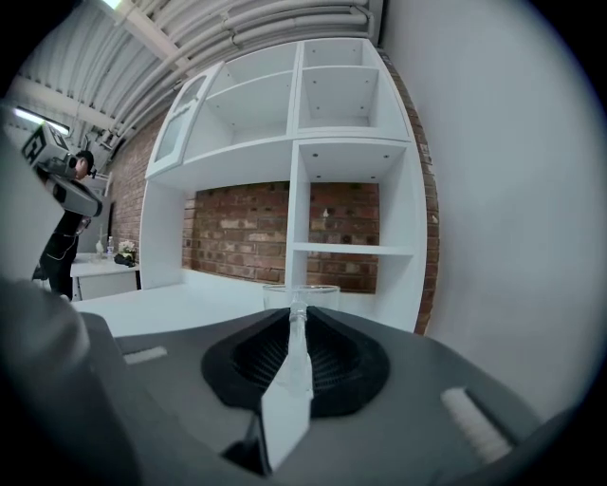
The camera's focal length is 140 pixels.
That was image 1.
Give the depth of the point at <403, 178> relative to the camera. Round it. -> about 11 inches
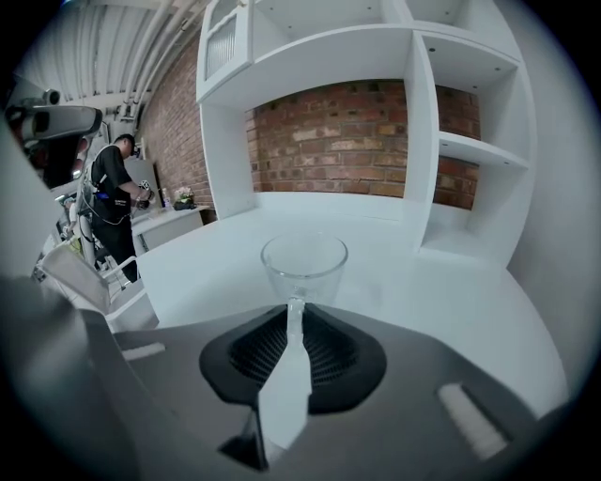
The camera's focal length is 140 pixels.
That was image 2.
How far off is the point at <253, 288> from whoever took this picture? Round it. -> about 9 inches
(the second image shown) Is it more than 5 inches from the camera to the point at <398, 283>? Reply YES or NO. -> YES
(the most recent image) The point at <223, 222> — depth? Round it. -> about 21 inches
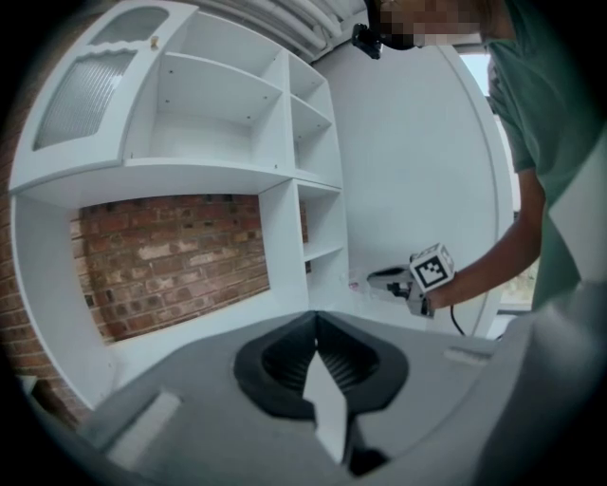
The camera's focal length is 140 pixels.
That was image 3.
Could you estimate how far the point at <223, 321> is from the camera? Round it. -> about 18 inches
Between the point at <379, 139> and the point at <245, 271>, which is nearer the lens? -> the point at <245, 271>
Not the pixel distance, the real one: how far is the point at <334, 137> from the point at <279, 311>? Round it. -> about 33 inches
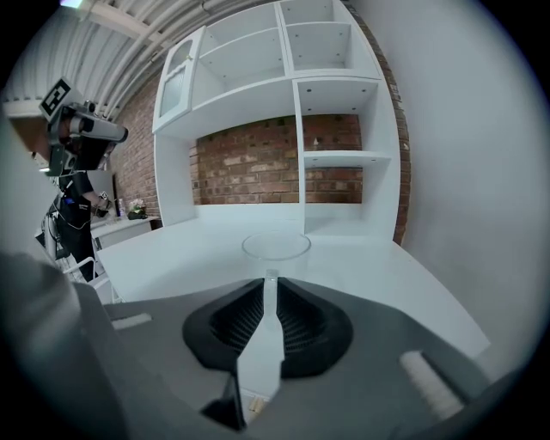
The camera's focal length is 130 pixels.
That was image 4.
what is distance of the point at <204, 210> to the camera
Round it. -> about 30 inches
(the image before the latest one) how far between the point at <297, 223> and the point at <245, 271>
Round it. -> about 15 inches
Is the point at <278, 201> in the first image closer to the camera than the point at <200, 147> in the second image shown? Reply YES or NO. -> YES
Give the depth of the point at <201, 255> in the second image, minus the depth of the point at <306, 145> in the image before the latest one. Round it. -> -14 inches
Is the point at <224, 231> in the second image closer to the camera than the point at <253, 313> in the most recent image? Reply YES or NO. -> NO
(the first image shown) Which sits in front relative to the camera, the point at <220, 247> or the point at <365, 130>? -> the point at <365, 130>
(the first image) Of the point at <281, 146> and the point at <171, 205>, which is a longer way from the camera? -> the point at <171, 205>
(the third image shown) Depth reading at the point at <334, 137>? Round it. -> about 22 inches
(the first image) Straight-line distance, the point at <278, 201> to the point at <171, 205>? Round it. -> about 22 inches
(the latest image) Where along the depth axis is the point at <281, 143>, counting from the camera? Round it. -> about 25 inches
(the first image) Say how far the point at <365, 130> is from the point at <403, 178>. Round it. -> about 6 inches
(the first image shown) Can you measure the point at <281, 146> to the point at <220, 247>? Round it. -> about 23 inches
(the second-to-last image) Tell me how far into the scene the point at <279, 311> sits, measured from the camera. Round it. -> about 23 inches
